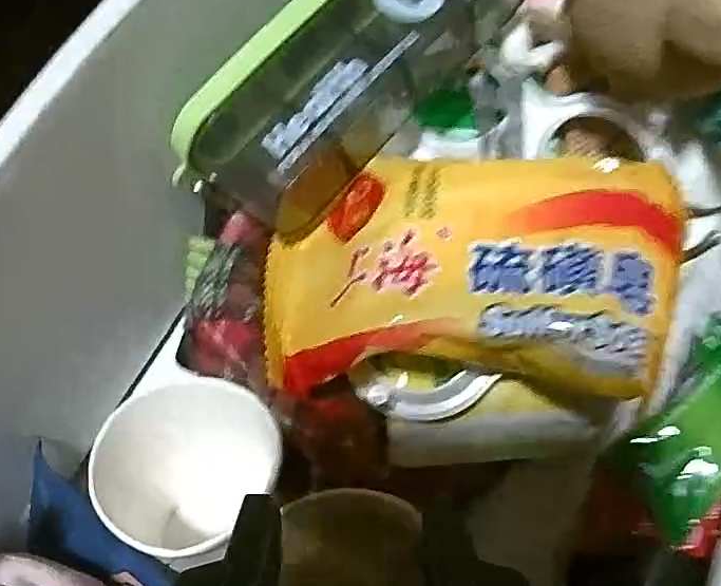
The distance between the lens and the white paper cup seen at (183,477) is 15.0 centimetres.
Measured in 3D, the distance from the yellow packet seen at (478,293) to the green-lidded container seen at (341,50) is 7.0 centimetres.
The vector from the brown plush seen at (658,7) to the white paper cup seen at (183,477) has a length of 16.6 centimetres.
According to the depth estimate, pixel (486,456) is 16.3 centimetres from the camera.
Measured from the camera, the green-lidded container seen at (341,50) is 15.7 centimetres away.
